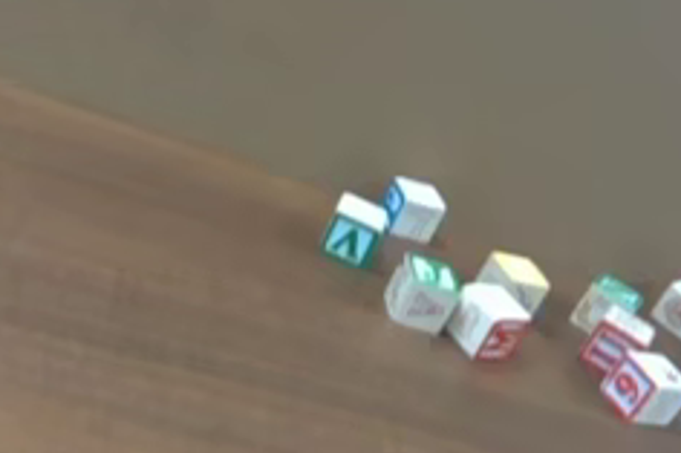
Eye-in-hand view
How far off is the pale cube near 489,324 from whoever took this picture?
It's about 20.2 in away.
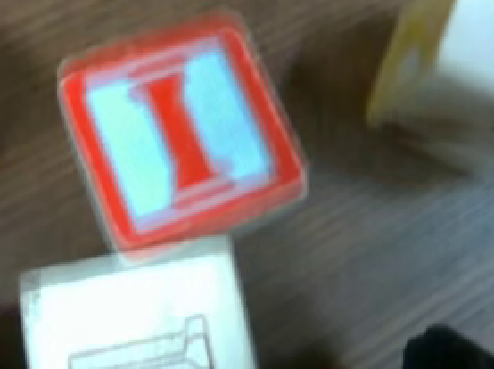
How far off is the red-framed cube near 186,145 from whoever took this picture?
It's about 3.5 in away.
